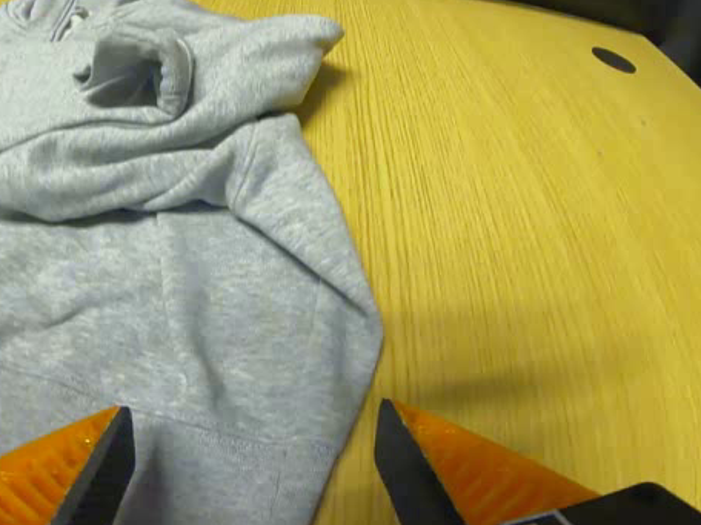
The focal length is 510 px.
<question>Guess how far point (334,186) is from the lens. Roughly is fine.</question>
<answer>10 in</answer>
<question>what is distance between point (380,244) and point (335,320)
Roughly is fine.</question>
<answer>2 in</answer>
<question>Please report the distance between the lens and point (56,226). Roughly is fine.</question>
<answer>8 in</answer>
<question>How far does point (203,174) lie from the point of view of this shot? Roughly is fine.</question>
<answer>8 in</answer>
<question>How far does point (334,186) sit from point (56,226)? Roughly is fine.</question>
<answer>6 in</answer>
